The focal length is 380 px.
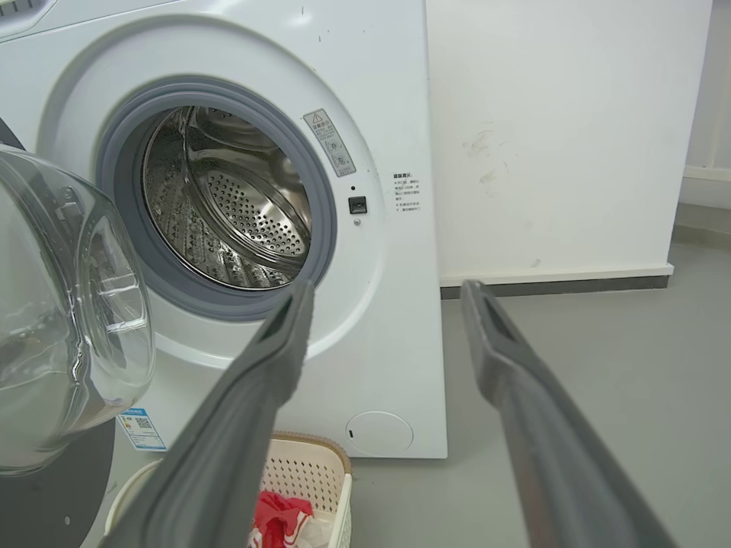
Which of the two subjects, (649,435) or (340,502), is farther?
(649,435)

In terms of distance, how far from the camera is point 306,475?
607 mm

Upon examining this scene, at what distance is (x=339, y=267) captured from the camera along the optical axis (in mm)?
528

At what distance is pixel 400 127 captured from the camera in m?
0.417

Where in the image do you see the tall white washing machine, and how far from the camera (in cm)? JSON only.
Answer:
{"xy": [384, 114], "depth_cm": 41.3}

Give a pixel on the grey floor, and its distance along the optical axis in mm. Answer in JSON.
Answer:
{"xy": [694, 380], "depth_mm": 747}

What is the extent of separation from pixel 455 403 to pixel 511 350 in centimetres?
77.3

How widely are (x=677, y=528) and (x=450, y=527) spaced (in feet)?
1.068

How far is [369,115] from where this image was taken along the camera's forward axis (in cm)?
41.6

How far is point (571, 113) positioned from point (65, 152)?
1.029m

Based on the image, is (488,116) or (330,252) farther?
(488,116)

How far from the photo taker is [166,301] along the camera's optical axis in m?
0.600

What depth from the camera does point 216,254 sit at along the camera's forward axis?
2.813 feet

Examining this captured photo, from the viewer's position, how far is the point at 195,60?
435 mm

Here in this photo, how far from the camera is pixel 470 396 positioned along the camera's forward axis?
805 millimetres

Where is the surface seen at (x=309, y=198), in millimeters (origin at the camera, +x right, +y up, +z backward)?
(-73, 99, -486)

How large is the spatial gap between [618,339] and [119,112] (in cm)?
109.4

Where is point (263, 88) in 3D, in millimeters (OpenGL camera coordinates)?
(-120, 217, -437)

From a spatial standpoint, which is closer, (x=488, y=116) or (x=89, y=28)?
(x=89, y=28)
